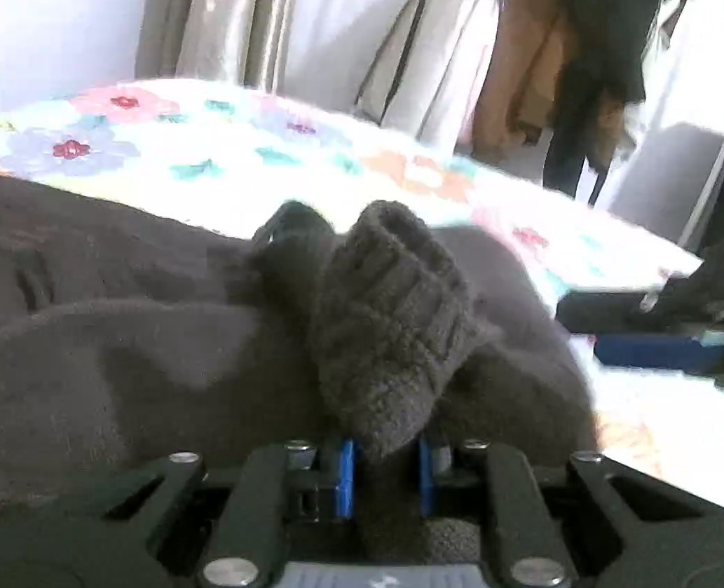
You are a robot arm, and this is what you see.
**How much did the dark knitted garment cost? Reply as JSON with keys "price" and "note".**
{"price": null, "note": "The photo can't show what it cost."}

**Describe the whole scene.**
A gripper with black jaws is at the bottom of the view, around a bunched-up piece of dark knitted fabric. The fabric lies on a pale surface with a colourful flower pattern, and another dark object with a blue part juts in from the right. Light-coloured curtains and some hanging brown and black items are in the background.

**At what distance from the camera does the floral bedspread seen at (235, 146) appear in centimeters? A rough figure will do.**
57

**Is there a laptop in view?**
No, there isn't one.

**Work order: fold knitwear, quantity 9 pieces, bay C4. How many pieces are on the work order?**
The work order lists 9 pieces.

